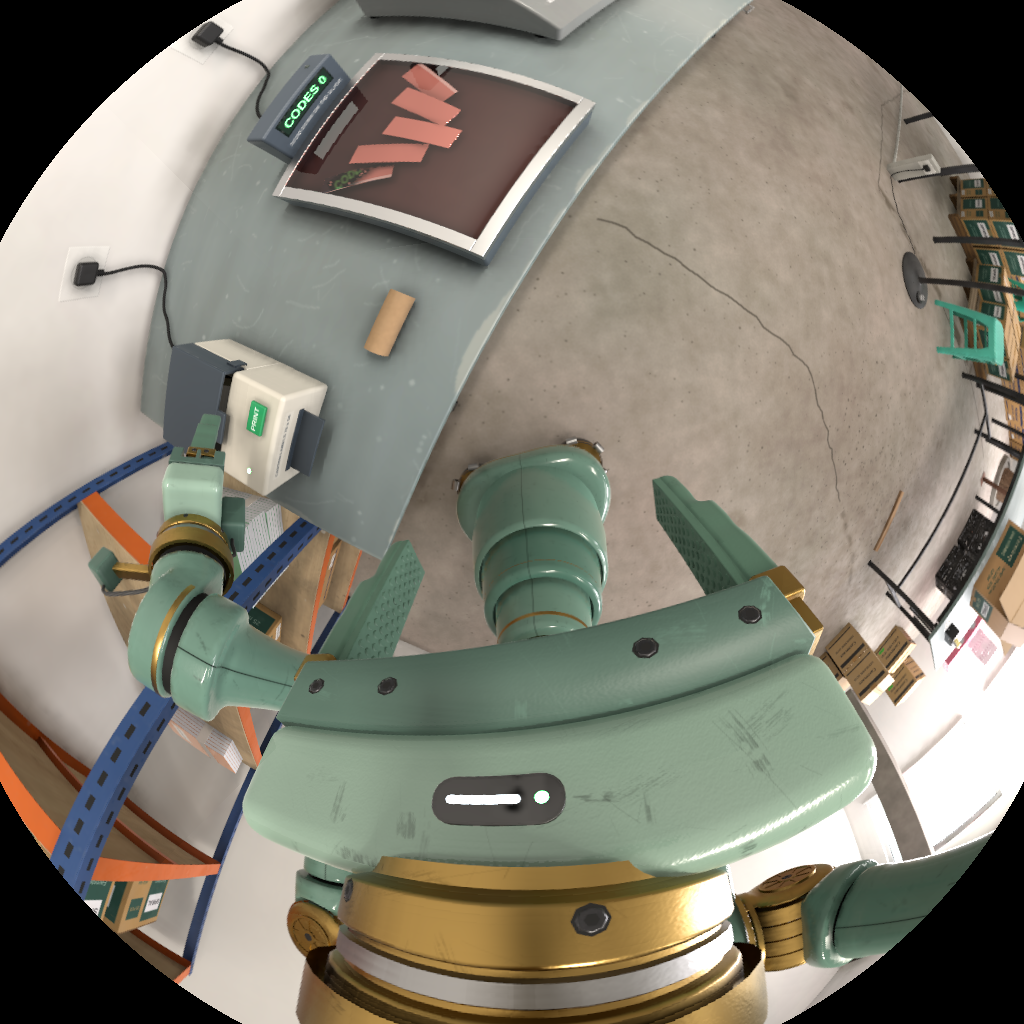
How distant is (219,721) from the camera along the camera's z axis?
528 mm

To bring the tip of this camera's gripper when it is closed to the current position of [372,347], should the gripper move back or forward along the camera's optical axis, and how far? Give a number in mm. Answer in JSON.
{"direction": "forward", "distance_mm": 185}

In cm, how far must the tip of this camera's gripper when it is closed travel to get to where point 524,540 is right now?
55.3

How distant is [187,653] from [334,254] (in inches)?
17.28

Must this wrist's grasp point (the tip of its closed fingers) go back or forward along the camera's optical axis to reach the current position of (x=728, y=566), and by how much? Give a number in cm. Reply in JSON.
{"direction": "back", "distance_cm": 7.2}

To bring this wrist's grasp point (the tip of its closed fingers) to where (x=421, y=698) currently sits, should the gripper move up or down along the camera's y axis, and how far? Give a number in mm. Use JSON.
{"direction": "down", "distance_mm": 27}

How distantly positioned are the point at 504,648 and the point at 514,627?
0.526m

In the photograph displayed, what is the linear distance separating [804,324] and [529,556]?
1419 millimetres

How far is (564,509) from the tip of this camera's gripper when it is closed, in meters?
0.617

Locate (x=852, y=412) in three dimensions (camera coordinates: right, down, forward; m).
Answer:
(1.580, -0.462, 1.019)

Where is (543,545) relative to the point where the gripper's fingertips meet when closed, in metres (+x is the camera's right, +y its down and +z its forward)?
(0.053, 0.058, 0.527)

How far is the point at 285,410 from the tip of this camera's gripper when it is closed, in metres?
0.319

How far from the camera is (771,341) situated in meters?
0.950

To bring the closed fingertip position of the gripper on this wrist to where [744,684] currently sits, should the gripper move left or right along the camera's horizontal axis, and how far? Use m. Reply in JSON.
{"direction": "right", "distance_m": 0.027}

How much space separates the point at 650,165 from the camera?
0.700 m

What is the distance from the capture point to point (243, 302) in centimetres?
32.5

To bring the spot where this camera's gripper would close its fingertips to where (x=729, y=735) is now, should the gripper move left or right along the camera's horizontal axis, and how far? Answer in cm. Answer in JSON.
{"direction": "right", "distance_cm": 2.1}

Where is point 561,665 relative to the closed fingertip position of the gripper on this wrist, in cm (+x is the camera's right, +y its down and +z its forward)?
(0.0, 1.9, -9.6)

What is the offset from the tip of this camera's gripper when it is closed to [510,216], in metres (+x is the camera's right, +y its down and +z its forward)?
(-0.010, -0.304, 0.110)

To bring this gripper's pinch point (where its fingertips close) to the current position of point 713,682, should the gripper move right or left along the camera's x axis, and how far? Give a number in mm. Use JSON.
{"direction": "right", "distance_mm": 23}
